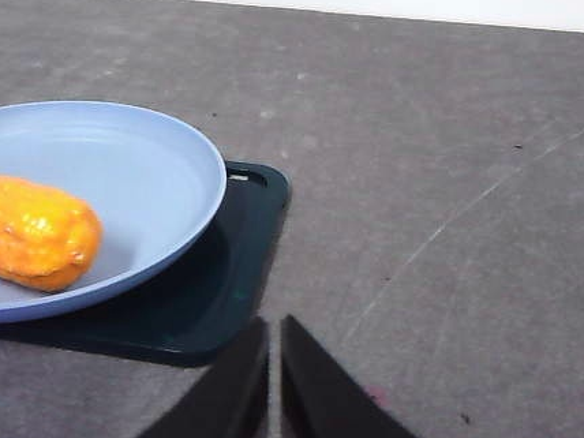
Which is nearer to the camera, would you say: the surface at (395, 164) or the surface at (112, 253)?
surface at (112, 253)
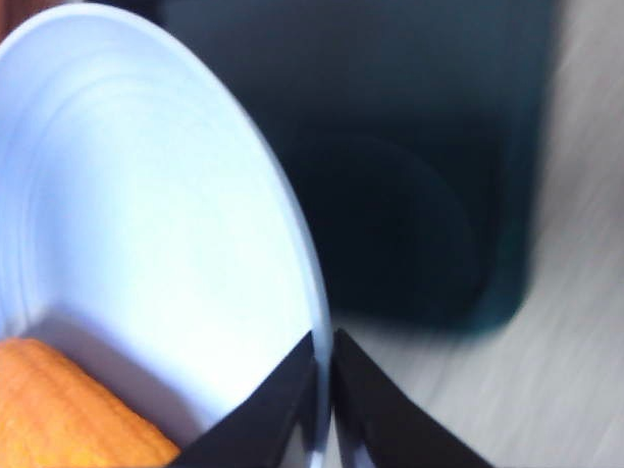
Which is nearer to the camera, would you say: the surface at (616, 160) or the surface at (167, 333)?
surface at (616, 160)
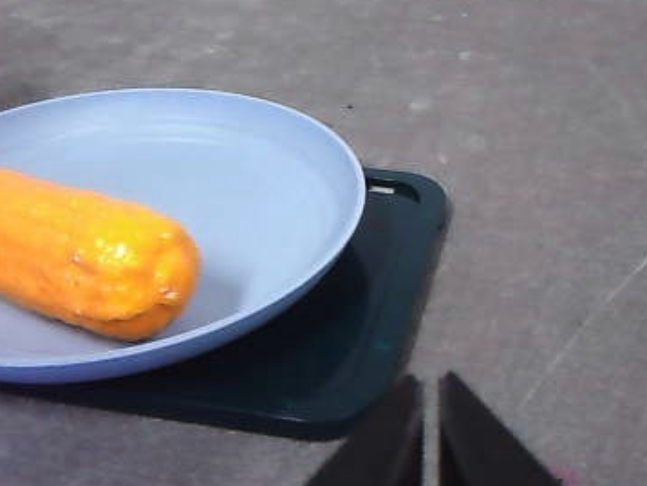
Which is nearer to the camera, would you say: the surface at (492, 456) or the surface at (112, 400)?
surface at (492, 456)
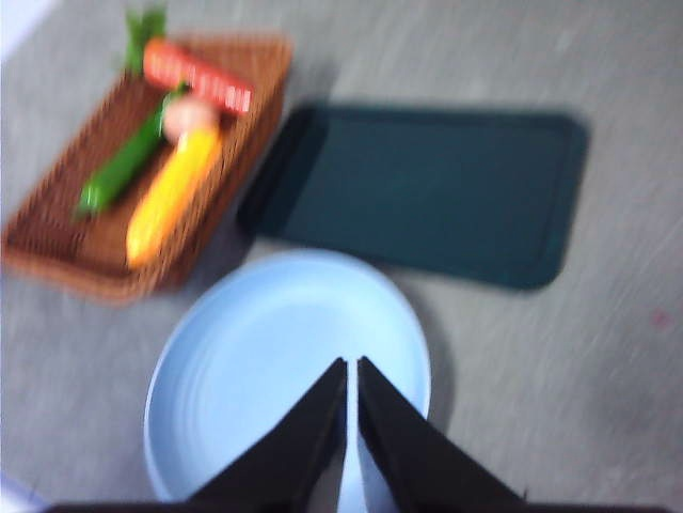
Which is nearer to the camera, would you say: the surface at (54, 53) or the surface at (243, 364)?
surface at (243, 364)
